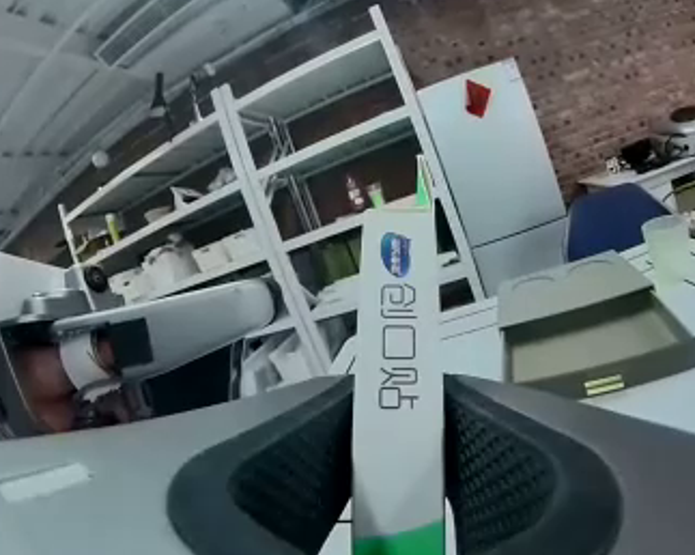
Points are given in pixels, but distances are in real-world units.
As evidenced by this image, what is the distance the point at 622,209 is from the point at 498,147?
0.667m

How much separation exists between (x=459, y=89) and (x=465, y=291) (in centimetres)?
120.6

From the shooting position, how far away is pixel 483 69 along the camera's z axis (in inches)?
50.47

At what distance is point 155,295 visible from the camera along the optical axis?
7.491ft

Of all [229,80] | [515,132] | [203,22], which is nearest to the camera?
[515,132]

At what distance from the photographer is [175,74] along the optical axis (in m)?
2.206

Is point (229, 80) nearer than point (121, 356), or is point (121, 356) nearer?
point (121, 356)

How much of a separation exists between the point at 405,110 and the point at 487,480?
1608mm

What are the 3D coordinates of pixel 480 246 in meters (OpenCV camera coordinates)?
(0.679, -0.146, 1.569)

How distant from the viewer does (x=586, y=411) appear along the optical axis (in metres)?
0.076

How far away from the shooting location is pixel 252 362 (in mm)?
2092

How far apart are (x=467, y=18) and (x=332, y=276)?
201.1 cm

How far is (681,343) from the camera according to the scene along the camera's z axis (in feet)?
0.828

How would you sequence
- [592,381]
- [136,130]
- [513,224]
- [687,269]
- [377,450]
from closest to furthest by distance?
1. [377,450]
2. [592,381]
3. [687,269]
4. [513,224]
5. [136,130]

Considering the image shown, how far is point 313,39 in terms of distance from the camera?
2.037 m

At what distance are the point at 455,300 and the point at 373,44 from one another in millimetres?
1547

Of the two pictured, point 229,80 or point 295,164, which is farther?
point 229,80

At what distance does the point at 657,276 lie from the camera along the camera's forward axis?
1.367 feet

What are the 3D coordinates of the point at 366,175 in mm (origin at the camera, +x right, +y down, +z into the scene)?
(127, -716, 2211)

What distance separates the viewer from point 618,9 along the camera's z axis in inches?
51.07

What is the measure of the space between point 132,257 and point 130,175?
36.97 inches

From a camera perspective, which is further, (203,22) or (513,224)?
(203,22)

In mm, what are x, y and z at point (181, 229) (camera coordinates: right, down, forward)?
(-1418, -371, 2666)
